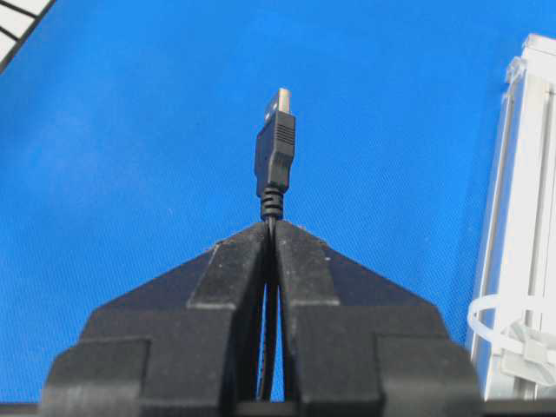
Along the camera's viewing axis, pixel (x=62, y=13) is 31.8 cm out.
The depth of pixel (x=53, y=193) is 26.4 cm.
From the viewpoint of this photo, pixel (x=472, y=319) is 19.4 cm away.
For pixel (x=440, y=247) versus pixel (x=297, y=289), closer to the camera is pixel (x=297, y=289).
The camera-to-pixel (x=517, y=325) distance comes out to 21.5 cm.
